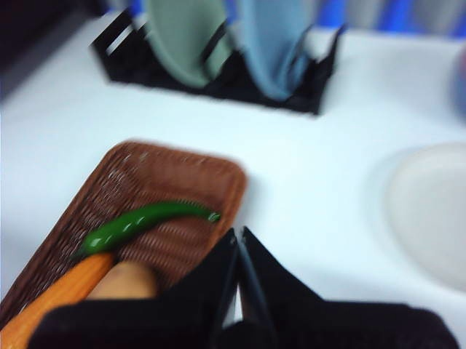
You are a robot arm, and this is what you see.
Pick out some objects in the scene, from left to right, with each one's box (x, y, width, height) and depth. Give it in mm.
1. brown basket: [0, 143, 246, 185]; 450 mm
2. orange carrot: [0, 253, 114, 96]; 331 mm
3. green chili pepper: [73, 201, 148, 56]; 378 mm
4. brown potato: [87, 261, 70, 39]; 322 mm
5. black dish rack: [92, 10, 252, 105]; 618 mm
6. green plate: [143, 0, 89, 88]; 532 mm
7. blue plate: [234, 0, 75, 101]; 514 mm
8. white plate: [387, 143, 79, 148]; 414 mm

